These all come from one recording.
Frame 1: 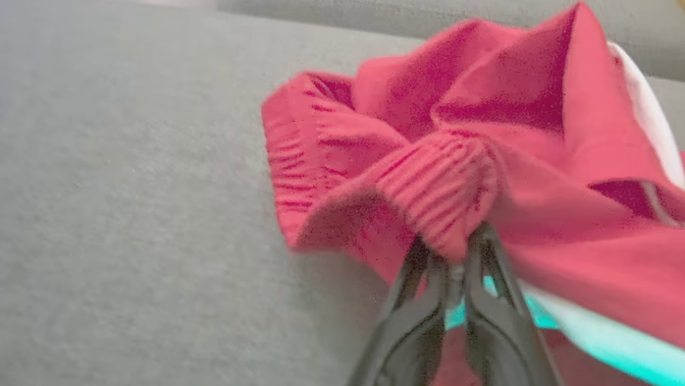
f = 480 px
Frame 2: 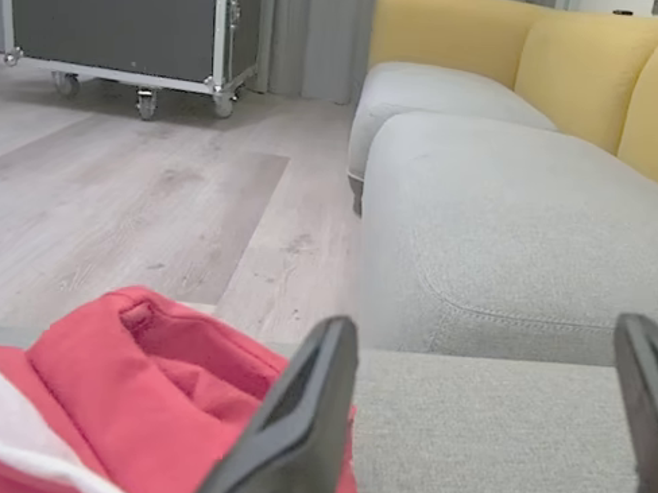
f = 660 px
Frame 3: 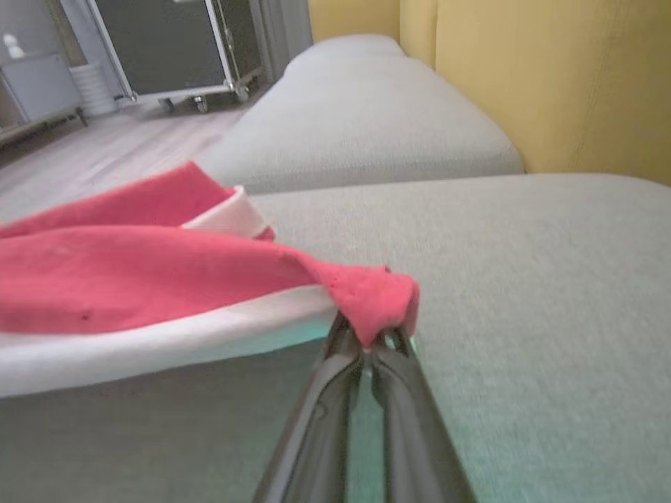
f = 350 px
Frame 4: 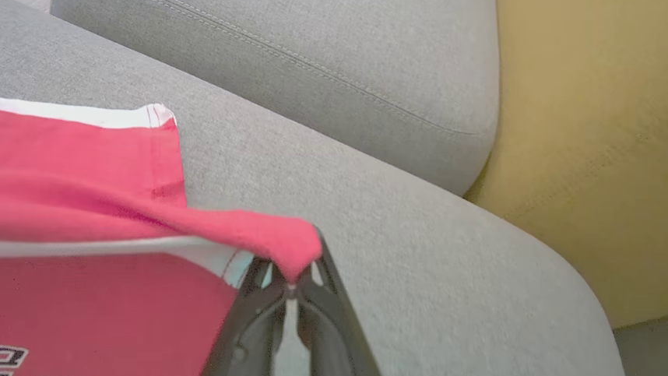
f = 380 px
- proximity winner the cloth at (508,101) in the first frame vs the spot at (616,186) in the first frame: spot at (616,186) in the first frame
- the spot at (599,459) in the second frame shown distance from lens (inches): 12.6
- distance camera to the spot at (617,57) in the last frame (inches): 16.3
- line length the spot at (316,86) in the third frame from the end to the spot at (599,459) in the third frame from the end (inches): 132.8
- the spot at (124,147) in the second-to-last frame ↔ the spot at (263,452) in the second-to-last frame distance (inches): 91.0
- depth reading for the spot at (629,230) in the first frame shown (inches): 4.7
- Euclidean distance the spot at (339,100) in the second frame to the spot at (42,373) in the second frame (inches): 135.3
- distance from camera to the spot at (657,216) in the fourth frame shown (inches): 16.4
